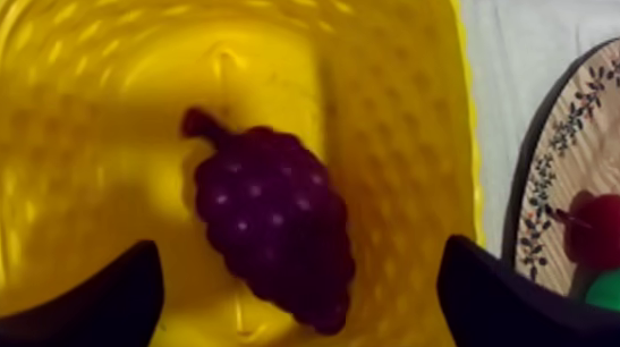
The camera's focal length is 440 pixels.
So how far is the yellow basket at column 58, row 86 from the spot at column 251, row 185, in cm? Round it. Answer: Looks like 11 centimeters.
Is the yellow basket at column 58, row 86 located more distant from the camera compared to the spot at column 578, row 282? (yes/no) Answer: no
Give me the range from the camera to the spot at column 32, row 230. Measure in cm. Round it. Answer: Roughly 17 centimeters from the viewpoint.
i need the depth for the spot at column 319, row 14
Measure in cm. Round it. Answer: Roughly 23 centimeters from the viewpoint.
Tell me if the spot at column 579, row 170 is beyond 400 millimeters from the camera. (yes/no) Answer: no
